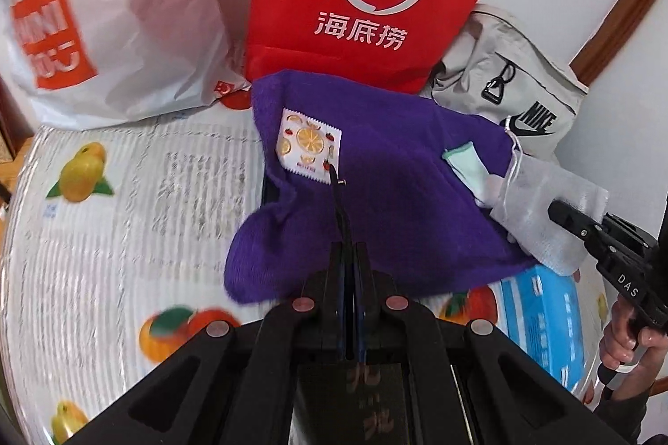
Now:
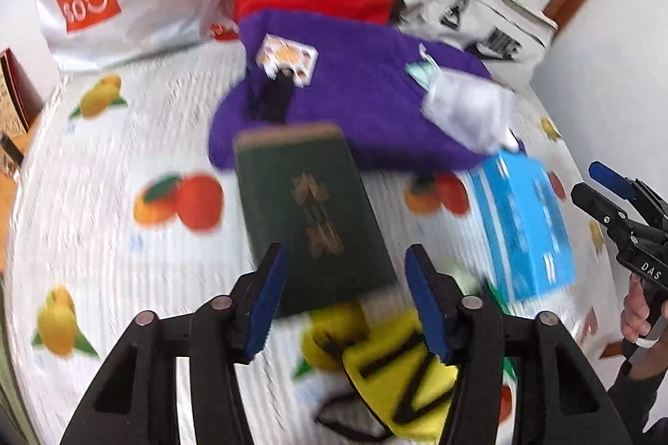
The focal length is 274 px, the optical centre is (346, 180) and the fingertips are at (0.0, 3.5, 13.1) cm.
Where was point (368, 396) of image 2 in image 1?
out of view
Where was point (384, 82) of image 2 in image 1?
[421, 175]
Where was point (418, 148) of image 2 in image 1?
[461, 268]
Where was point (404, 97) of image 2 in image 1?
[443, 195]
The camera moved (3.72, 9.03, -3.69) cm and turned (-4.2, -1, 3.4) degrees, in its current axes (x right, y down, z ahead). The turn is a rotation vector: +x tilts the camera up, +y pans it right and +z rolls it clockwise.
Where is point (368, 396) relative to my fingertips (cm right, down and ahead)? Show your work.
Same point in image 1: out of view, so can't triangulate
Depth: about 14.2 cm
Right of the camera: about 1.5 cm
Down from the camera: about 14.6 cm
From the fingertips = (right, down, depth) - fingertips = (1.5, 14.6, 14.2) - (0.0, 3.5, 13.1) = (1.5, 11.1, 1.1) cm
If I closed now, would that point be between the fingertips? no
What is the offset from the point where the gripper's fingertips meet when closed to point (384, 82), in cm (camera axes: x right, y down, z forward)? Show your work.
Same point in image 1: (421, 175)
Lens distortion: too large to triangulate
Depth: about 32.4 cm
Right of the camera: about 4.8 cm
Down from the camera: about -12.2 cm
From the fingertips = (right, down, depth) - fingertips = (4.8, -12.2, 32.4) - (0.0, 3.5, 13.1) = (4.8, -15.7, 19.3) cm
If I closed now, would that point be between the fingertips? no
